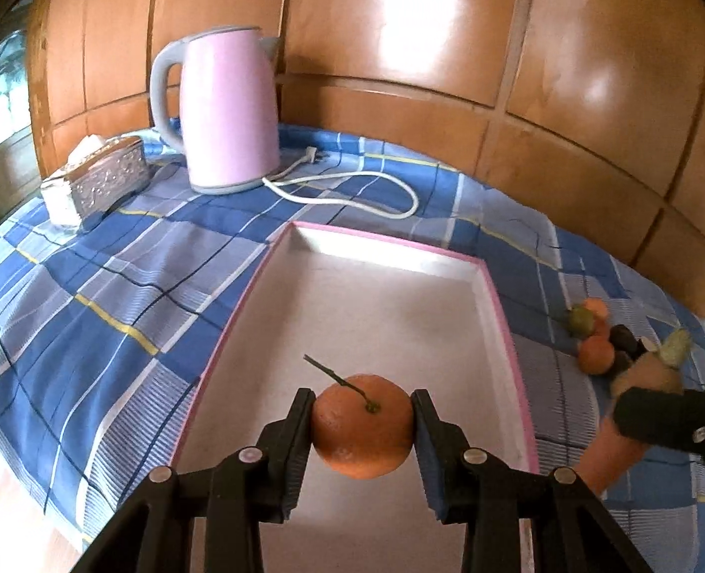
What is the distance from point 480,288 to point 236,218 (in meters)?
0.271

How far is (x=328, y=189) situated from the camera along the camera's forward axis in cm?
41.0

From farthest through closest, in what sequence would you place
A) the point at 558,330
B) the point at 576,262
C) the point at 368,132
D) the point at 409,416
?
1. the point at 368,132
2. the point at 576,262
3. the point at 558,330
4. the point at 409,416

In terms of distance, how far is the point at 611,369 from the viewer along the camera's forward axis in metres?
0.213

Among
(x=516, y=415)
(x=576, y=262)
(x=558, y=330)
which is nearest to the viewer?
(x=516, y=415)

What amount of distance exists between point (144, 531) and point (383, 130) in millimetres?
550

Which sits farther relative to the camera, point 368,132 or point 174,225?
point 368,132

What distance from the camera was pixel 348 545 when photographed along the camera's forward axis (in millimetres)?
111

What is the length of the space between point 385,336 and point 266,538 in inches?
6.19

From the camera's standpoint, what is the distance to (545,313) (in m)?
0.281

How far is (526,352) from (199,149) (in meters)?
0.448

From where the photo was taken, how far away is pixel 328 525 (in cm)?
11.9

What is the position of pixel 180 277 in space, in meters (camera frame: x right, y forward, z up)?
(-0.155, 0.247, 0.011)

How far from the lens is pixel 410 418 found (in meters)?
0.097

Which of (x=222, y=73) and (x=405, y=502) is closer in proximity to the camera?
(x=405, y=502)

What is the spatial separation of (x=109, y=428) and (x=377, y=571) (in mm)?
178

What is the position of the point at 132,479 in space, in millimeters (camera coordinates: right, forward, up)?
(-130, 118, -107)

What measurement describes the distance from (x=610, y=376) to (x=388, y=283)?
9.58 inches

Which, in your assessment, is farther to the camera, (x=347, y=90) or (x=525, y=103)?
(x=347, y=90)

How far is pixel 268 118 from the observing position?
0.368m

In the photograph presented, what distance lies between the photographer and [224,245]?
29.3 cm

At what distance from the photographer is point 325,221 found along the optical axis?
13.52 inches

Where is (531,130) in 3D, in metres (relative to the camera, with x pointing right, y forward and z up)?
(0.288, 0.395, 0.265)
